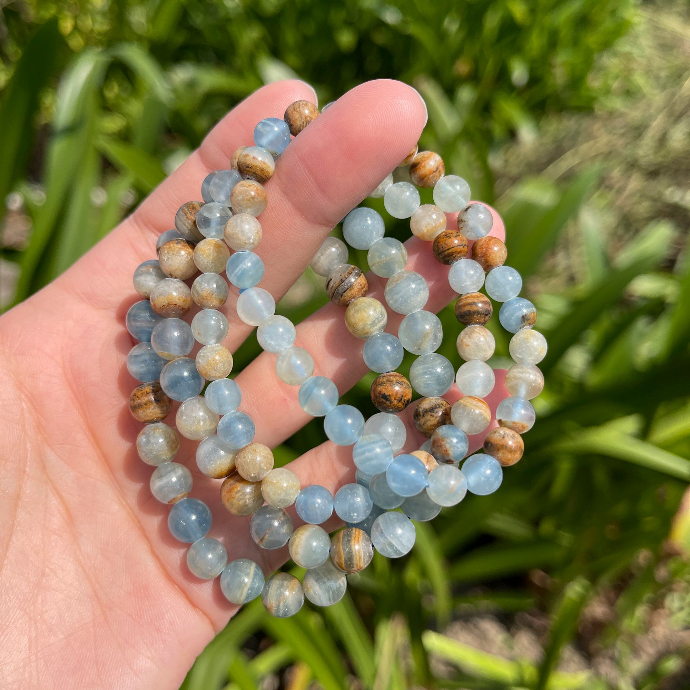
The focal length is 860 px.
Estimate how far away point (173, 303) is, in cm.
15.8
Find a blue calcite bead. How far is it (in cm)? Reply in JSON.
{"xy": [432, 374], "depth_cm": 16.0}
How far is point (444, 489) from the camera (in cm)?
15.1
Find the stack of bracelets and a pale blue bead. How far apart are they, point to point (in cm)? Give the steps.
Stack of bracelets: at (319, 394), depth ≈ 15.6 cm
Pale blue bead: at (406, 292), depth ≈ 16.0 cm
Difference in the image plane ≈ 2.5 cm
Depth difference = 16.0 - 15.6 = 0.4 cm
Total distance = √(difference in the image plane² + depth difference²) = √(2.5² + 0.4²) = 2.5 cm
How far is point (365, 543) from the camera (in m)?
0.153
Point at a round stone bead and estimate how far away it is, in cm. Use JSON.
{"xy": [283, 594], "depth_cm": 15.3}
